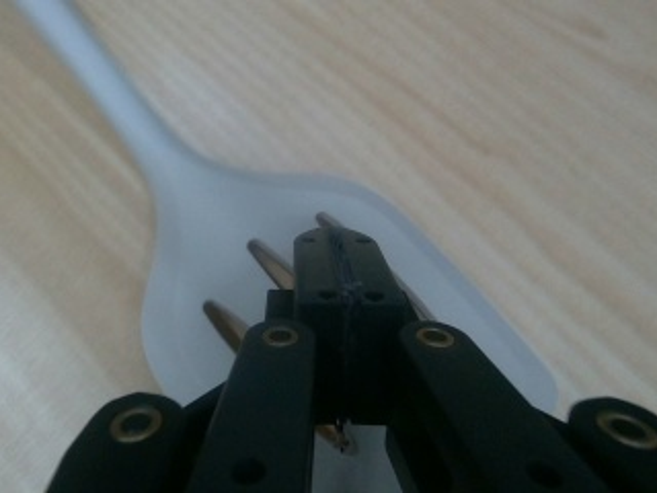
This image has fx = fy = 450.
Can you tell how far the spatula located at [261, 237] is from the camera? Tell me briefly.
Somewhere near 0.125 meters.
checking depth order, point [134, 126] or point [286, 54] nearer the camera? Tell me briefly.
Going with point [134, 126].
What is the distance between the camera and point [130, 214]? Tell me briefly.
Its depth is about 0.128 meters.
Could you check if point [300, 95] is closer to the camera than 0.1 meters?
no
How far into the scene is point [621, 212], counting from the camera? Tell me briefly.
Roughly 0.171 meters from the viewpoint.
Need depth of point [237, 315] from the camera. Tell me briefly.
About 0.109 meters.
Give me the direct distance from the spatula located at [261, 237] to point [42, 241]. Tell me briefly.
Just about 0.062 meters.
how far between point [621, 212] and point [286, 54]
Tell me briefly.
~0.135 meters
